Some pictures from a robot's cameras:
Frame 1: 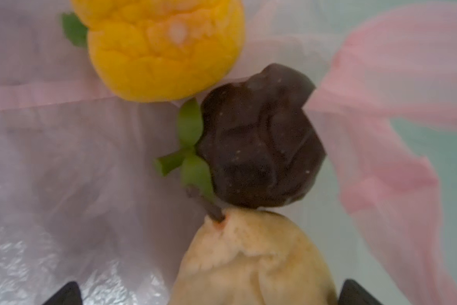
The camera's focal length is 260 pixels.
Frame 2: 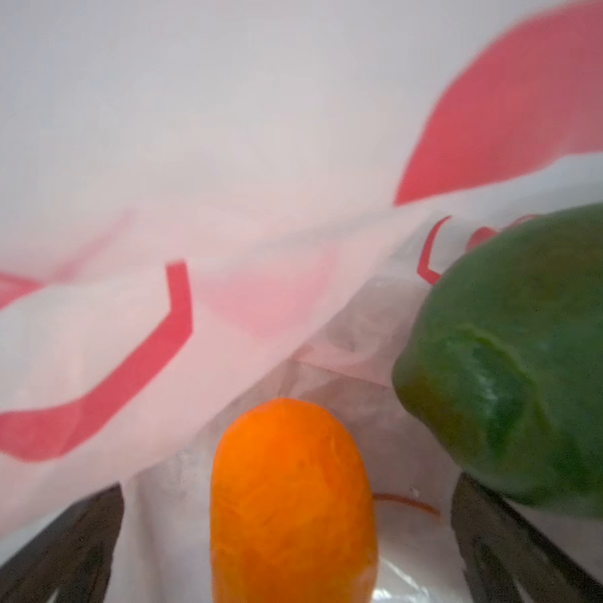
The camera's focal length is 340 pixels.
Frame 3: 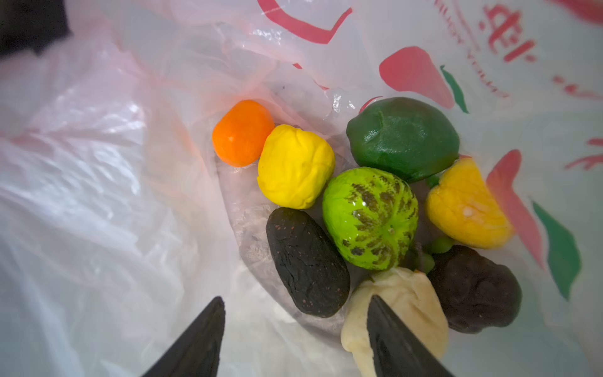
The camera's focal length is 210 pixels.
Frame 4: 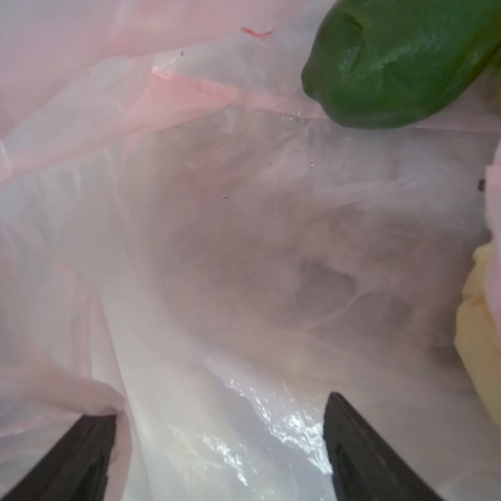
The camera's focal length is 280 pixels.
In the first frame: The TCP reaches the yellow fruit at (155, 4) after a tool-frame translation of 0.6 inches to the left, 3.4 inches up and 1.2 inches forward.
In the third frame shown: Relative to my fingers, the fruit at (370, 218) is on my right.
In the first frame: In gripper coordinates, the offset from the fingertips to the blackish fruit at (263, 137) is 0.8 inches to the right, 1.8 inches up and 1.0 inches forward.
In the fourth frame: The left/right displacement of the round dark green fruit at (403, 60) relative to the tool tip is 3.1 inches to the right.
